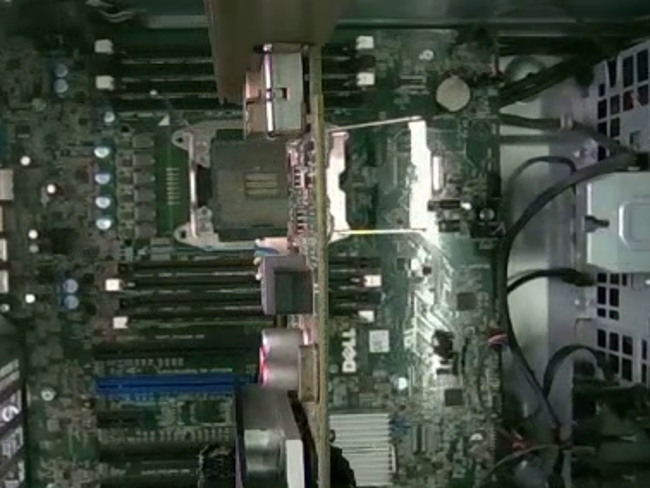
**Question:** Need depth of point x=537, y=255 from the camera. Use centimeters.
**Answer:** 43.1

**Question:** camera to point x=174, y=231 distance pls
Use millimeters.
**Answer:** 389

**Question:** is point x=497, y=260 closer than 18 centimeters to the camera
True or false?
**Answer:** False.

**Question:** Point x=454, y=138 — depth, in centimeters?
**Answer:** 41.2

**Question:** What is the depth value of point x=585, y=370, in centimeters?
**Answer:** 43.4

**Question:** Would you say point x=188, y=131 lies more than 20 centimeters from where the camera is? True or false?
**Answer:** True.

